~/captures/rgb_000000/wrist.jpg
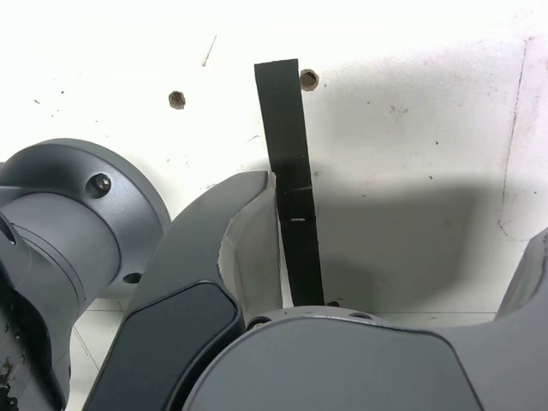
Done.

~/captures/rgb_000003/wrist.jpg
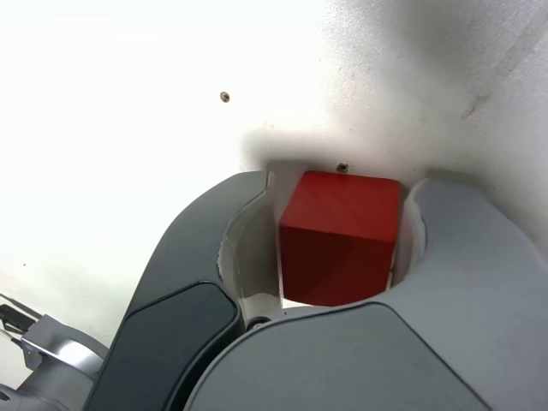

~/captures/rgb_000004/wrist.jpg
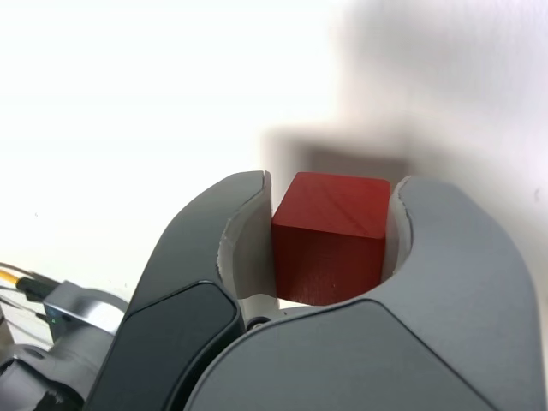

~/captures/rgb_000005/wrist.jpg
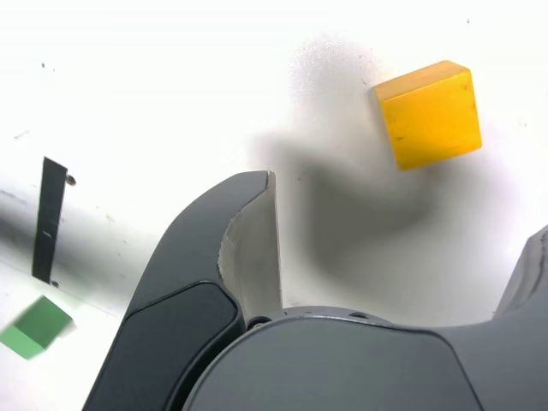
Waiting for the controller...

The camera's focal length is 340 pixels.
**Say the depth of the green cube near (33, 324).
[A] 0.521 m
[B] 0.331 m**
[B]

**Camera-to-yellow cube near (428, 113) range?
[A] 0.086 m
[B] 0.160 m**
[B]

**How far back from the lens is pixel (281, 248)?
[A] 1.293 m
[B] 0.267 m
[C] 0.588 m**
[B]

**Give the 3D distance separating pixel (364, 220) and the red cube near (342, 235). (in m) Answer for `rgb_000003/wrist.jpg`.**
0.011 m.

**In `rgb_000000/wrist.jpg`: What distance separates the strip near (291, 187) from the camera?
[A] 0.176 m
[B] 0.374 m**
[A]

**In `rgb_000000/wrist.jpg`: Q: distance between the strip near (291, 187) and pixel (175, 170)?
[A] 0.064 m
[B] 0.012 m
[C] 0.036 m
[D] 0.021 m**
[A]

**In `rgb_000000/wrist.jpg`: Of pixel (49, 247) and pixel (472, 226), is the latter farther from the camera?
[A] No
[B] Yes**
[B]

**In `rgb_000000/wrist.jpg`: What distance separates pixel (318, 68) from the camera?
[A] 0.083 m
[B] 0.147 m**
[B]

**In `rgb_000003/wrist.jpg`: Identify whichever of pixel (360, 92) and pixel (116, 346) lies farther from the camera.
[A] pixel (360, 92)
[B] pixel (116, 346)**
[A]

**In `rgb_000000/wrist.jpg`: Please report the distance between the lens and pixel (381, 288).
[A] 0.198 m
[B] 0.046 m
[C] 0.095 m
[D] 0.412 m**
[A]

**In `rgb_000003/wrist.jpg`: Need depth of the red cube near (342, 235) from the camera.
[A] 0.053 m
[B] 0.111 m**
[B]

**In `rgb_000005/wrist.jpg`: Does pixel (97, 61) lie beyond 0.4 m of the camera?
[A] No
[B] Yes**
[A]

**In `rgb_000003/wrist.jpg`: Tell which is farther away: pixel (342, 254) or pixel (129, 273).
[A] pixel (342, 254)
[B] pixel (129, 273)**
[B]

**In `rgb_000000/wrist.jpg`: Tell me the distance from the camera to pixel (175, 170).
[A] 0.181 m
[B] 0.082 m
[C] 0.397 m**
[A]

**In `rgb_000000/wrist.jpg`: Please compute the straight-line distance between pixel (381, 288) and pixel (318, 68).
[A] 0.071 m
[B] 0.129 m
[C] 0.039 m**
[B]

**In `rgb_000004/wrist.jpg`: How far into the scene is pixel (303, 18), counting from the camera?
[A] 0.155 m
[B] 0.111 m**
[A]

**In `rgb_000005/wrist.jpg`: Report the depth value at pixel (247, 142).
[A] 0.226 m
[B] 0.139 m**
[A]

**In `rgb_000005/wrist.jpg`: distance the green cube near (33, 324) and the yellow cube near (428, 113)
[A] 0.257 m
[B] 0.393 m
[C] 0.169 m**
[B]

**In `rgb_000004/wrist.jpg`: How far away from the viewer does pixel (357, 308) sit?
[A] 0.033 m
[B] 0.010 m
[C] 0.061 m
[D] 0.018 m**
[C]

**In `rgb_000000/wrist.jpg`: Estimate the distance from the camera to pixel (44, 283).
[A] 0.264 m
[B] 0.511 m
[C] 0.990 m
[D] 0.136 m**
[D]

